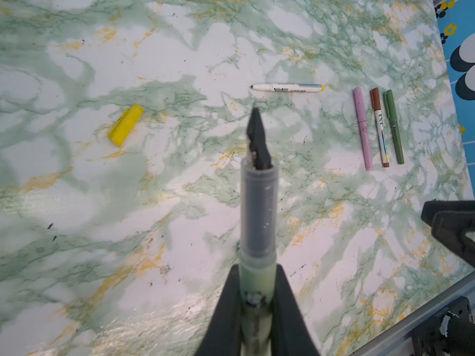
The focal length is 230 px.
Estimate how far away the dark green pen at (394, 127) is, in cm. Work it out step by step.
Physical span: about 13.4 cm
Opposite edges: (386, 91), (403, 163)
Span in the image = sqrt((403 - 386)^2 + (163 - 91)^2) = 74 px
Distance from the camera = focal length * physical span / span in the image = 230 * 13.4 / 74 = 41.6 cm
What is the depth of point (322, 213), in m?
0.324
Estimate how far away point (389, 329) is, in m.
0.354
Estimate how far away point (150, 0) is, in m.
0.254
